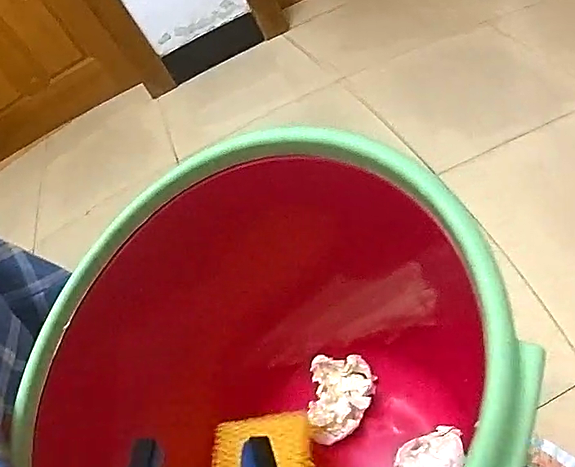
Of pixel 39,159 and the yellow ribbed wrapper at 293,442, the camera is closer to the yellow ribbed wrapper at 293,442.
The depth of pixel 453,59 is 1.3m.
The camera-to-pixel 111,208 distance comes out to 1.3m.
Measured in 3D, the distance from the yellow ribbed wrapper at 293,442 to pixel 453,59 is 1.2m.
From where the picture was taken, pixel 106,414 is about 0.3m away.
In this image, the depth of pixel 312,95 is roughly 1.3m.
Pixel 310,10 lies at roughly 1.8m from the camera.
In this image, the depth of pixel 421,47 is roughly 1.3m.
